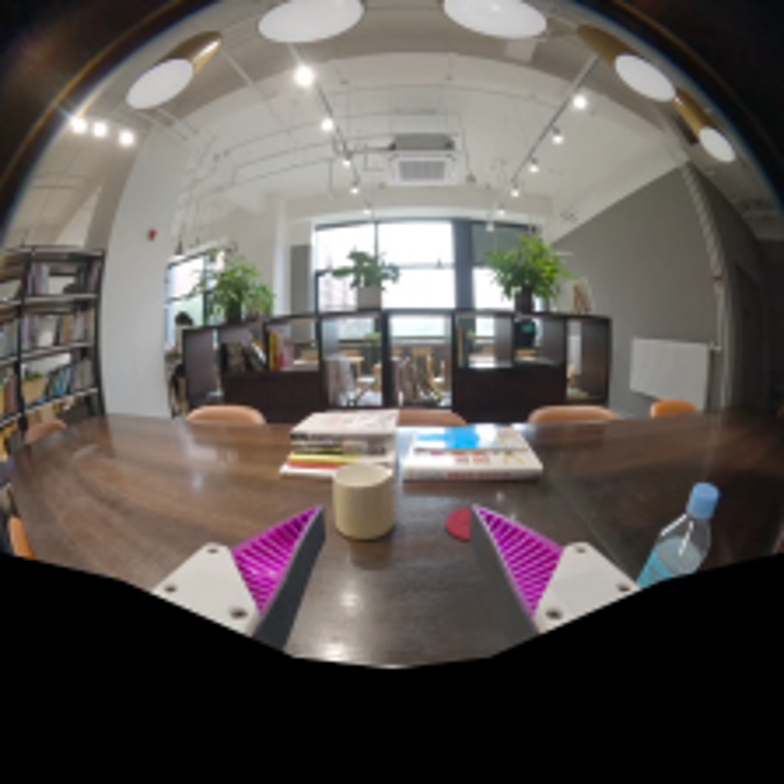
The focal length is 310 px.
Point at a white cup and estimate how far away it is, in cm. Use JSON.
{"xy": [362, 495], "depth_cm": 38.4}
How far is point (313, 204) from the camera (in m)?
5.502
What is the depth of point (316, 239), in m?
6.144
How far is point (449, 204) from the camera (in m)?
5.229
